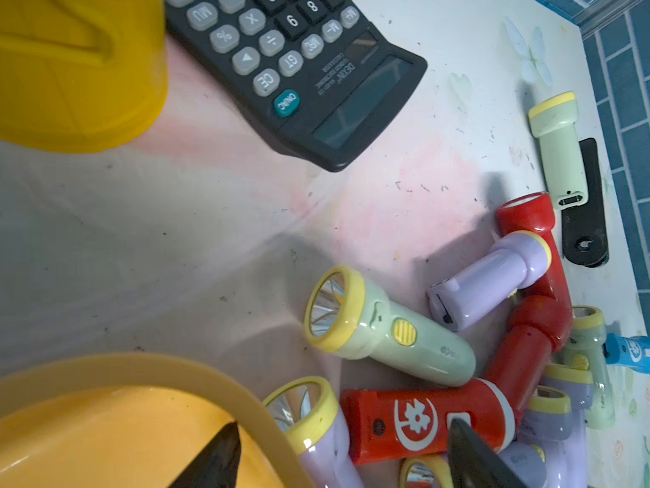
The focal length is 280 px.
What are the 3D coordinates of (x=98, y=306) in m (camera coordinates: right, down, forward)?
(-0.098, 0.026, 0.130)

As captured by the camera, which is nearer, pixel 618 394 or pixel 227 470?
pixel 227 470

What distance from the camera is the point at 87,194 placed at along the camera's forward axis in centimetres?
13.6

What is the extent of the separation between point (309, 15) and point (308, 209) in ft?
0.354

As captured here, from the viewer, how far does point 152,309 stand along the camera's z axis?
13.8 centimetres

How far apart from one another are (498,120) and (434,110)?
108mm

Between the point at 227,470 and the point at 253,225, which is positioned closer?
the point at 227,470

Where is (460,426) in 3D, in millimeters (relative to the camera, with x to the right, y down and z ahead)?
(42, 52, 81)

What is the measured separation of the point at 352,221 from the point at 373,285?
0.198 feet

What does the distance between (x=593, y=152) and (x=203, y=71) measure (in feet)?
1.453

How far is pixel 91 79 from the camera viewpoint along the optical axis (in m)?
0.103

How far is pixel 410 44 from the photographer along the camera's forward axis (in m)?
0.262

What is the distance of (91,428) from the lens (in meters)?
0.119

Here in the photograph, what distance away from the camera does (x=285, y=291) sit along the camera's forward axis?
16.9cm

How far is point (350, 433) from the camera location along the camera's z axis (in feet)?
0.504

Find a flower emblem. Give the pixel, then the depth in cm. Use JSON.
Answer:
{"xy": [412, 423], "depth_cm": 16.0}

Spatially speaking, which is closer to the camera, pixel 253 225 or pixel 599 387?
pixel 253 225

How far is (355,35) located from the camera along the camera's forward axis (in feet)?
0.637
